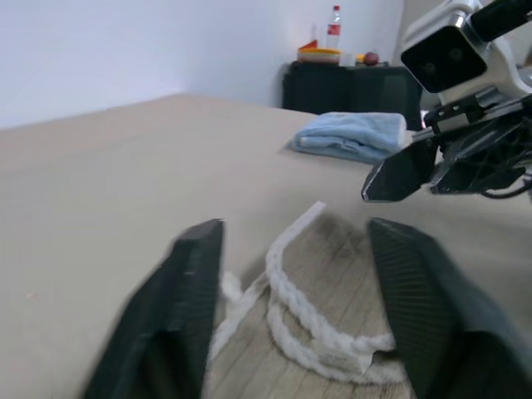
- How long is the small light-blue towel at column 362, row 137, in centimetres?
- That's around 16.0 cm.
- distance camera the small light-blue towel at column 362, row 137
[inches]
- It's 18.5 in away.
